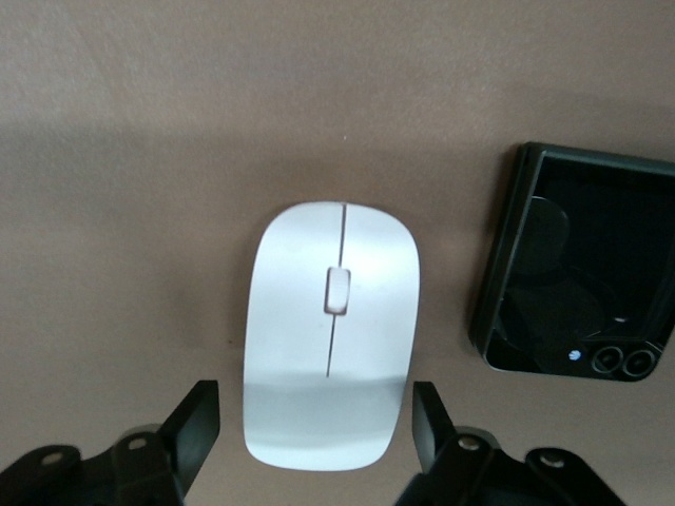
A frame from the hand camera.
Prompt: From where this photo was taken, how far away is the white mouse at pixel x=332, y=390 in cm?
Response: 14.2 centimeters

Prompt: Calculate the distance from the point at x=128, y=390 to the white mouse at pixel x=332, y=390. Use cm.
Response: 8.4 centimeters

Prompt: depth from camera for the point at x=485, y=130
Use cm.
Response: 13.8 centimeters

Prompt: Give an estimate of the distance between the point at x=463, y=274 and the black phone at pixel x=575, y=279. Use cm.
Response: 3.9 centimeters

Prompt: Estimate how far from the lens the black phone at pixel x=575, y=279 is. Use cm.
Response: 14.5 centimeters

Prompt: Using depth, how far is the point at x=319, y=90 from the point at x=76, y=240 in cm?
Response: 9.9 centimeters

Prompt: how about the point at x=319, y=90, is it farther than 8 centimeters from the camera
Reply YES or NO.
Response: YES

